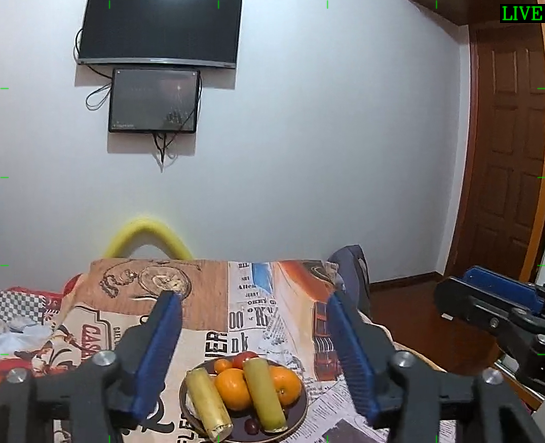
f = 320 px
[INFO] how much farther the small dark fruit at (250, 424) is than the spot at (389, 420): 31 centimetres.
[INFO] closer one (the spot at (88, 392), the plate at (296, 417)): The spot at (88, 392).
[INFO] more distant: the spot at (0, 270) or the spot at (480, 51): The spot at (480, 51).
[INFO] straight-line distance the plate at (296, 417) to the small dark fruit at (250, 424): 7 centimetres.
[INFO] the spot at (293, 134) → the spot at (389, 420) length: 156 centimetres.
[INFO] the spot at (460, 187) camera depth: 202 centimetres.
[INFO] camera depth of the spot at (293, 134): 155 centimetres.
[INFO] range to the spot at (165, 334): 11 centimetres.
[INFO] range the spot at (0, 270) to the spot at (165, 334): 173 centimetres.
